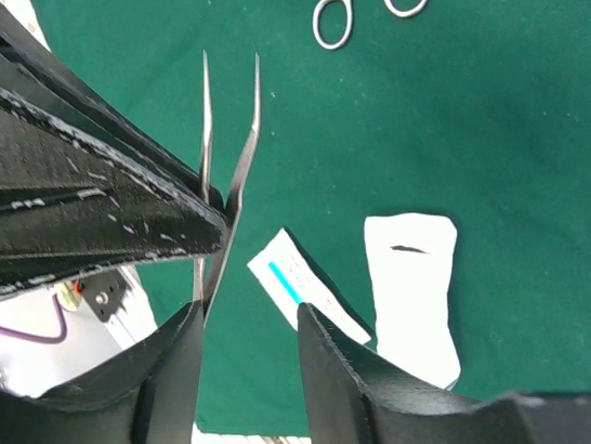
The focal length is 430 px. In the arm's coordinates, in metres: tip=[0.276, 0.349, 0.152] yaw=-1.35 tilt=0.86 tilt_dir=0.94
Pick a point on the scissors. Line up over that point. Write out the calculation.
Scissors: at (317, 37)
Spot straight below the gripper: (385, 246)
Gap right in the image ≈ -0.050 m
Gap up in the image ≈ 0.118 m
Image right, in the arm's axes = (cos(yaw), sin(yaw)) = (cos(-1.35), sin(-1.35)) = (0.219, -0.976)
Image up, in the arm's axes = (-sin(yaw), cos(yaw)) = (0.976, 0.219)
Move = gap right × image right + gap up × image up = -0.050 × (0.219, -0.976) + 0.118 × (0.976, 0.219) = (0.104, 0.075) m
New position = tip + move = (0.276, 0.349) + (0.104, 0.075) = (0.380, 0.424) m
Distance to move = √(0.104² + 0.075²) = 0.128 m
Lined up before moving (within 0.02 m)? 0.128 ≥ 0.02, so no
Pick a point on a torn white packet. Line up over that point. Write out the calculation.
Torn white packet: at (279, 268)
Spot straight below the gripper: (385, 246)
Gap right in the image ≈ -0.077 m
Gap up in the image ≈ -0.029 m
Image right, in the arm's axes = (cos(yaw), sin(yaw)) = (cos(-1.35), sin(-1.35)) = (0.219, -0.976)
Image up, in the arm's axes = (-sin(yaw), cos(yaw)) = (0.976, 0.219)
Move = gap right × image right + gap up × image up = -0.077 × (0.219, -0.976) + (-0.029) × (0.976, 0.219) = (-0.045, 0.069) m
New position = tip + move = (0.276, 0.349) + (-0.045, 0.069) = (0.231, 0.418) m
Distance to move = √((-0.045)² + 0.069²) = 0.082 m
Lined up before moving (within 0.02 m)? 0.082 ≥ 0.02, so no
